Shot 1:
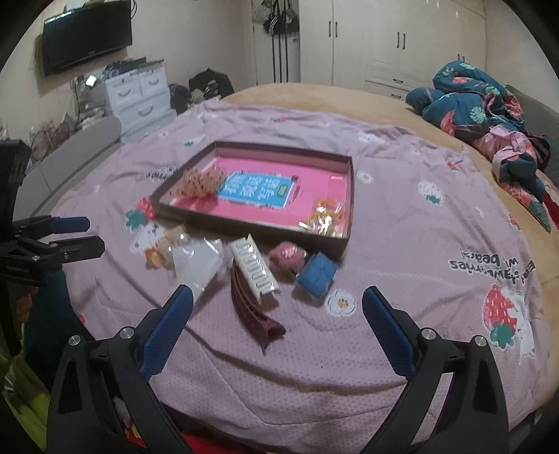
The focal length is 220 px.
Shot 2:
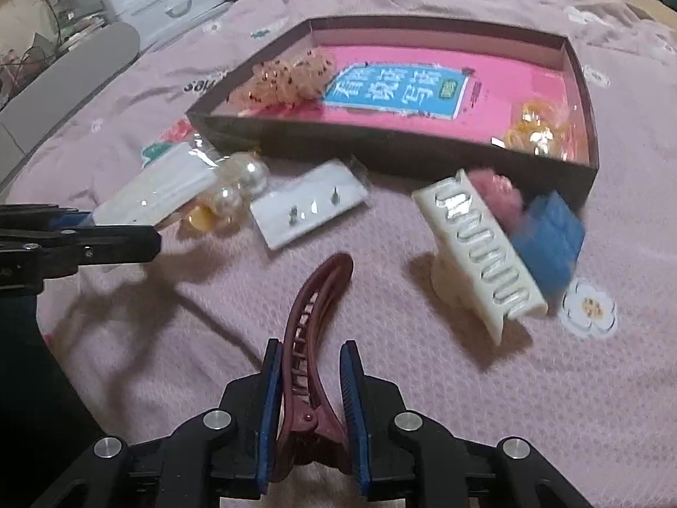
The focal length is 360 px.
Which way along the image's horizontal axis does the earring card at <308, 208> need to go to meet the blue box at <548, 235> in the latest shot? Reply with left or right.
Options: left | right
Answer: right
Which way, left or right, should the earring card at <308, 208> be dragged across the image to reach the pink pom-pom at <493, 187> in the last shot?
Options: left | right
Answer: right
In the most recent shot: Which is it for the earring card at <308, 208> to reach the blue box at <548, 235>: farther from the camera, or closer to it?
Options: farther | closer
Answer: closer
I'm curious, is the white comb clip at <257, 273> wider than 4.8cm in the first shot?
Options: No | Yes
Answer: No
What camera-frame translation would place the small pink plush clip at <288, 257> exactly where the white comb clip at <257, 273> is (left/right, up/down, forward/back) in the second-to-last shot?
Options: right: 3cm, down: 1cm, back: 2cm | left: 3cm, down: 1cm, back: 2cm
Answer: left: 3cm, down: 1cm, back: 2cm
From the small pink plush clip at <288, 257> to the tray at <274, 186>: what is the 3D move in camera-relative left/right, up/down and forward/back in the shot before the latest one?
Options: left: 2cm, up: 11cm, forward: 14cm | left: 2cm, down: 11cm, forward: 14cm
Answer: left: 2cm, up: 11cm, forward: 14cm
